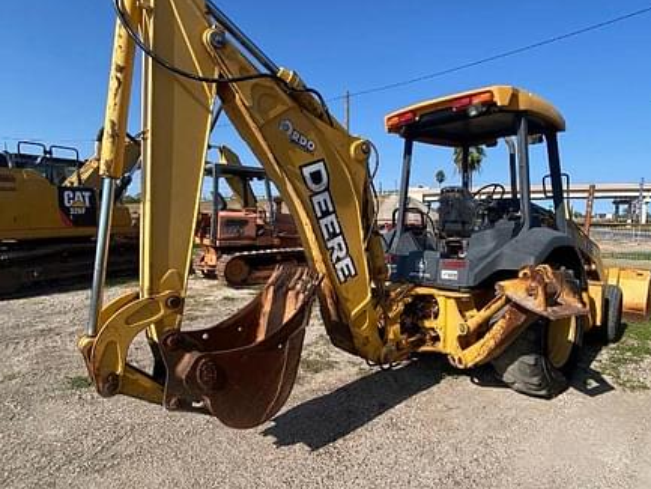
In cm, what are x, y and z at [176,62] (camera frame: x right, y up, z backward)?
(-80, 100, -306)

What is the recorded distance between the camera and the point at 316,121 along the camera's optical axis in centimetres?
366

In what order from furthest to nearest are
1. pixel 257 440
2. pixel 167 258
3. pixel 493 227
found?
pixel 493 227 > pixel 257 440 > pixel 167 258

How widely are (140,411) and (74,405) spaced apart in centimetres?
62

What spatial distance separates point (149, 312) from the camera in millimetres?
2986

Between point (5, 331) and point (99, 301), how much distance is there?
526 cm

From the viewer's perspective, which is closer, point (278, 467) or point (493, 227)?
point (278, 467)

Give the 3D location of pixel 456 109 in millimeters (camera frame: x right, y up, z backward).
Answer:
(1072, 1103, -4285)

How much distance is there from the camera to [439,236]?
522 cm

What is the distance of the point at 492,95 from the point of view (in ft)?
13.3

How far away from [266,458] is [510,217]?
3.04 metres

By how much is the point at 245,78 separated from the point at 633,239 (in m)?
14.3

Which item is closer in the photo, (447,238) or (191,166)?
(191,166)

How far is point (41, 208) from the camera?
10825mm

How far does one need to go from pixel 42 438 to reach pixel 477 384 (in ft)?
11.0

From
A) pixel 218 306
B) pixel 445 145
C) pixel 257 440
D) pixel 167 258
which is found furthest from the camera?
pixel 218 306

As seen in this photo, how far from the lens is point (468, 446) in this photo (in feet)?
11.5

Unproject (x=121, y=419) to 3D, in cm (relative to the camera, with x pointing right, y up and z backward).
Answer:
(-150, -130, -416)

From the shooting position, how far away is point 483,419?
3.92 m

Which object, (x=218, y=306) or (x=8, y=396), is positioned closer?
(x=8, y=396)

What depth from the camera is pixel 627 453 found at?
3324 mm

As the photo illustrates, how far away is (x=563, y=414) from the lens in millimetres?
3961

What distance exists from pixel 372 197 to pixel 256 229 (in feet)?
25.9
